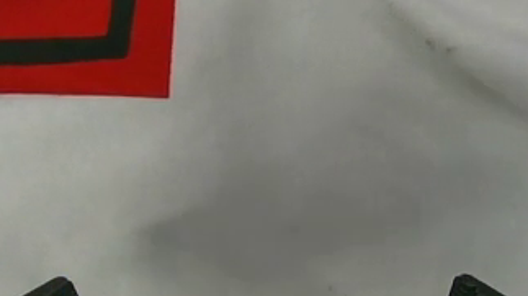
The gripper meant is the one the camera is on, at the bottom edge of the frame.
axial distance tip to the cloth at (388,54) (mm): 43
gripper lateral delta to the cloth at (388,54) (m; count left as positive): -0.031
